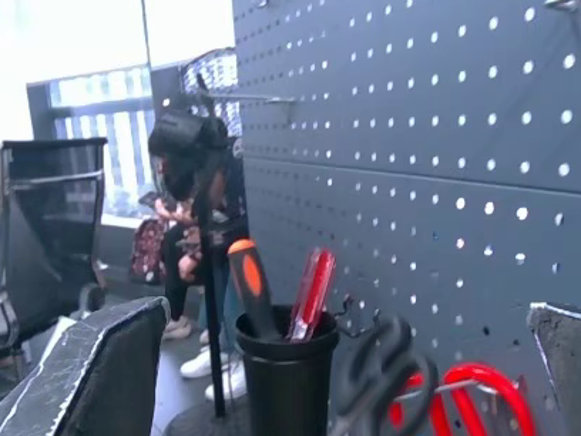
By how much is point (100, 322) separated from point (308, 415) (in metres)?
0.377

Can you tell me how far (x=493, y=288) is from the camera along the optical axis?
32.8cm

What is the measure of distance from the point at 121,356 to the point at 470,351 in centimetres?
31.2

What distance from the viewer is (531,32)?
0.894ft

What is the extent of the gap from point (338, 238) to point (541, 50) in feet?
0.905

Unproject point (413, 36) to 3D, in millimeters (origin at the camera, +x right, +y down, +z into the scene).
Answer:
(78, -114, 359)

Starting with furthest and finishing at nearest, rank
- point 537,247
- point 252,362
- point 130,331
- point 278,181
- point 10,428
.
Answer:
1. point 278,181
2. point 252,362
3. point 537,247
4. point 130,331
5. point 10,428

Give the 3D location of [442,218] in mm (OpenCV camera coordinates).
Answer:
(100, 1, 367)

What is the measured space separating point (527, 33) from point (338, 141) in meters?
0.221

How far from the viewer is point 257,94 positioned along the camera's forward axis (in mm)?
645

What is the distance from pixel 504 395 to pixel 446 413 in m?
0.070

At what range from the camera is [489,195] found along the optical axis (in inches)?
12.79

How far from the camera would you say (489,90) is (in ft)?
1.002

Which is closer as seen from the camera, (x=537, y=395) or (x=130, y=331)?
(x=130, y=331)

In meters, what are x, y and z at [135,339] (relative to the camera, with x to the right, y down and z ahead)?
(-0.024, 0.019, 0.087)

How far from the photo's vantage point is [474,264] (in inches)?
13.50

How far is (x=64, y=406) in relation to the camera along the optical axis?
6.5cm

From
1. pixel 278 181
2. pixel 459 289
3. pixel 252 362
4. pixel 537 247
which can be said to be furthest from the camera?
pixel 278 181

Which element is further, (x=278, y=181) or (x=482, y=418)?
(x=278, y=181)

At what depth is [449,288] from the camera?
0.368 m

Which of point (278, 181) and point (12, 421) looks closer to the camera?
point (12, 421)

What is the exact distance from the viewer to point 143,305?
0.098m

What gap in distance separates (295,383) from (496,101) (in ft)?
0.823
